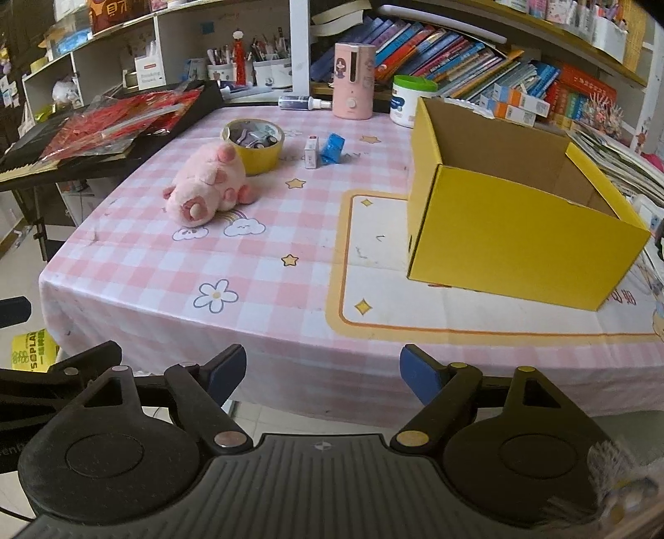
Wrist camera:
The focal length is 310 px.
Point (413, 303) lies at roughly 26 cm from the camera.
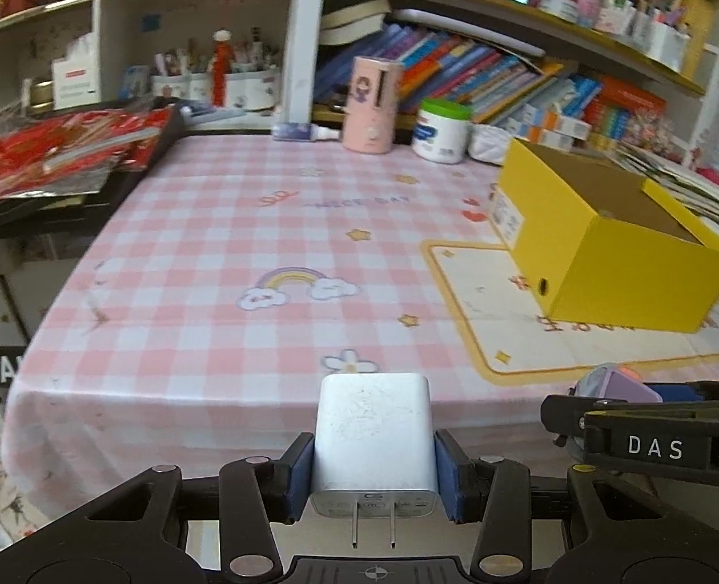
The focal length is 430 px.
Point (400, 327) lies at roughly 35 cm from the camera.
